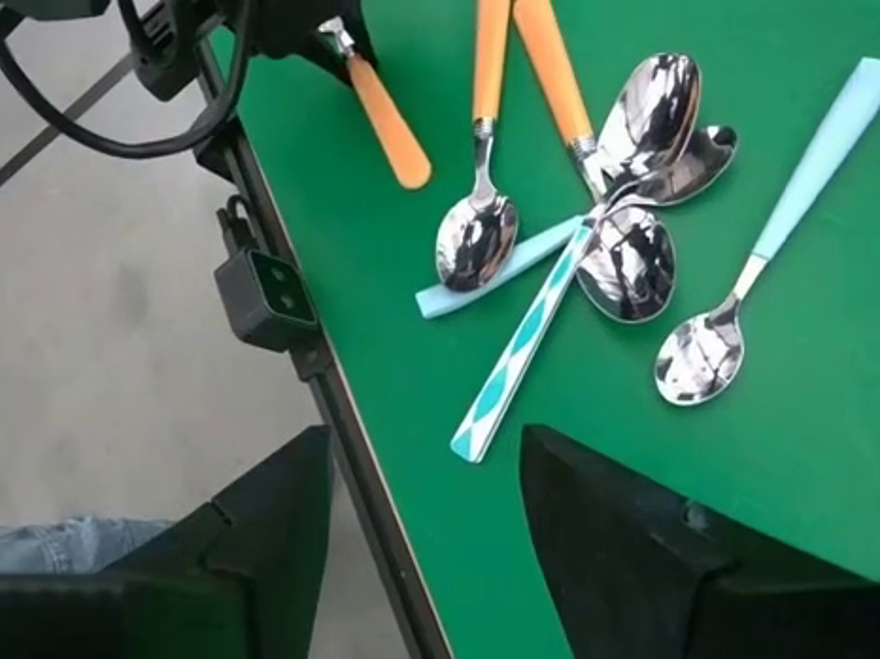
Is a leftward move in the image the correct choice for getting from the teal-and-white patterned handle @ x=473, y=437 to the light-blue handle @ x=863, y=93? no
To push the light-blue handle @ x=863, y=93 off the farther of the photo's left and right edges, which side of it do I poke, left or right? right
